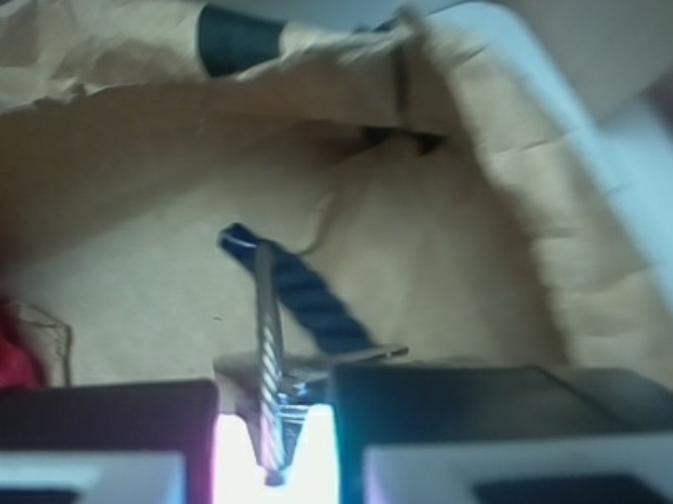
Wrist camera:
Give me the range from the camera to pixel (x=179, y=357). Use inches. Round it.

8

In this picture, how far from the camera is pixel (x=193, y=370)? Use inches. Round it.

8

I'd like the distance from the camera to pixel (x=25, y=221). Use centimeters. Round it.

19

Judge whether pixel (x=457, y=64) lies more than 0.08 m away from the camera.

Yes

